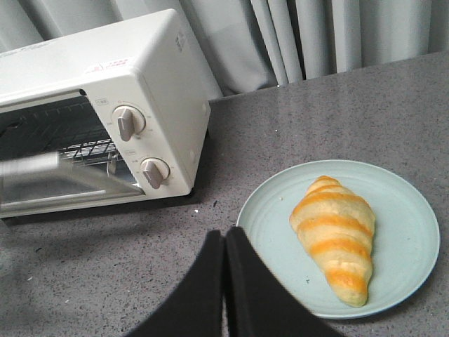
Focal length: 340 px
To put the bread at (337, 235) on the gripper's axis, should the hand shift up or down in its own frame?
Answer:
down
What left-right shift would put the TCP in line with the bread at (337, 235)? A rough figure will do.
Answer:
right by 11 centimeters
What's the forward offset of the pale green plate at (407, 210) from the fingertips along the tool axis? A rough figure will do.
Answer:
approx. 23 centimeters
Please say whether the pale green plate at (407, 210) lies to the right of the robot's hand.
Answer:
yes
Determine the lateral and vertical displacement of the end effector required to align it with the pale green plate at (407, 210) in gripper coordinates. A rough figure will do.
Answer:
right by 19 centimeters, down by 11 centimeters
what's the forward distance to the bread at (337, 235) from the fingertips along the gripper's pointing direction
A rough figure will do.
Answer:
approx. 18 centimeters
